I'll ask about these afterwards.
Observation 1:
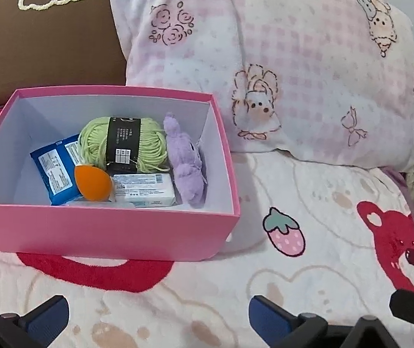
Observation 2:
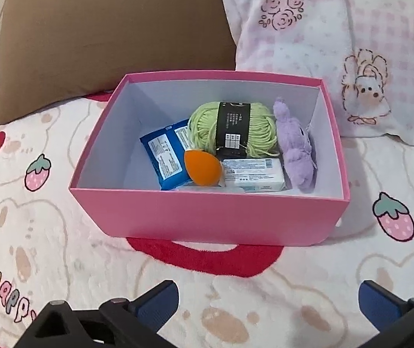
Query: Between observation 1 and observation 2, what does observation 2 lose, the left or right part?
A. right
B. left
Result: A
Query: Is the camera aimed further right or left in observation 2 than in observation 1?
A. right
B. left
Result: B
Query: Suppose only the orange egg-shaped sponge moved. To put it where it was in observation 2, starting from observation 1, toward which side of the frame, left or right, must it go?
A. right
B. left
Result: A
